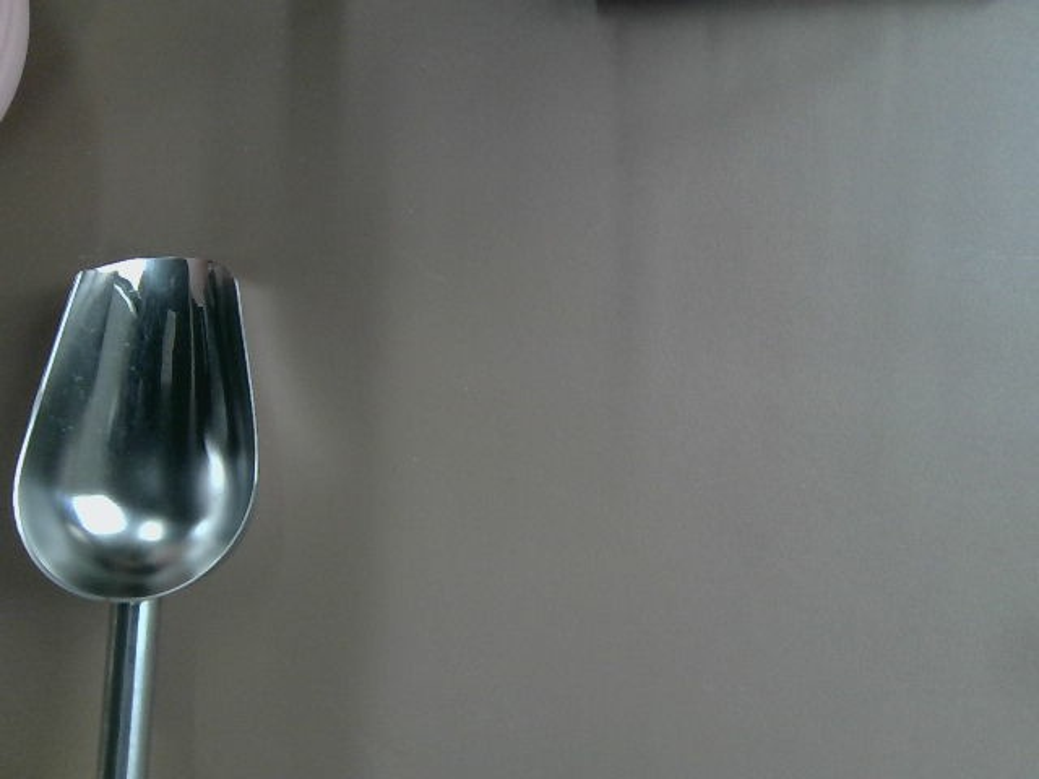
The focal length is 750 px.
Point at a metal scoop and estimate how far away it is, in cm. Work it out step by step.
Position in the image: (135, 479)
Endpoints: (14, 482), (234, 541)
Span in pixels = sqrt((234 - 14)^2 + (541 - 482)^2) = 228 px
Actual span: about 9.2 cm
Distance = focal length * actual span / span in pixels = 750 * 9.2 / 228 = 30.3 cm
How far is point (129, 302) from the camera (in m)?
0.325
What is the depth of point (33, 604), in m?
0.342
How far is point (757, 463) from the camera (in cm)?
34.8
